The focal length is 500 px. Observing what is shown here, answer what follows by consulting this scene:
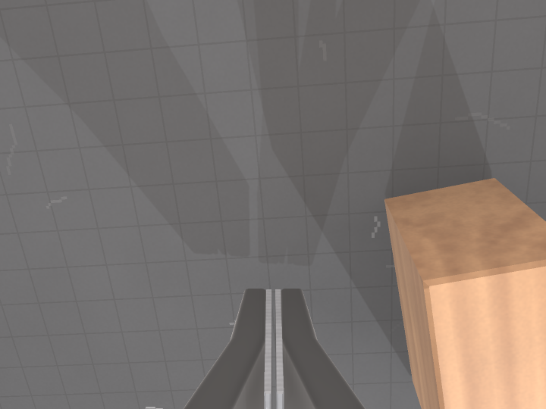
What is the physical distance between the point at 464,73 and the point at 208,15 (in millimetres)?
59

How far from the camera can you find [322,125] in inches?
4.64

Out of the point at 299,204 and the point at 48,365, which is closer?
the point at 299,204

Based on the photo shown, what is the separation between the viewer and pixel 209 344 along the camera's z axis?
0.143 m

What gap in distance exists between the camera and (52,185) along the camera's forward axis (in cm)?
12.6

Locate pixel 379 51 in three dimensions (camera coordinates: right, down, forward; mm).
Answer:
(24, -34, 111)

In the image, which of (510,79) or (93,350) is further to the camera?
(93,350)

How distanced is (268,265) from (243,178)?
0.025m

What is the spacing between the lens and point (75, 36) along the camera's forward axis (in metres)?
0.112

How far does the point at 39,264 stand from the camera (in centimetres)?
13.5

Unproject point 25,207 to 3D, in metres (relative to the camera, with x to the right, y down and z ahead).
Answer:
(-0.064, 0.001, 0.129)

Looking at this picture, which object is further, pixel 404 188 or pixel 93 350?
pixel 93 350

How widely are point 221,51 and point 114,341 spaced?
0.088 meters

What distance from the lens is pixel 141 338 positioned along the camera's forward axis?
0.469 feet

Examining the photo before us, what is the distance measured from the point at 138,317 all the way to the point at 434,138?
9.3 centimetres

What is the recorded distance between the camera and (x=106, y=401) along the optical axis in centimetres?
15.2

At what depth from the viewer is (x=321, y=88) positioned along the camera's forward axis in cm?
11.5
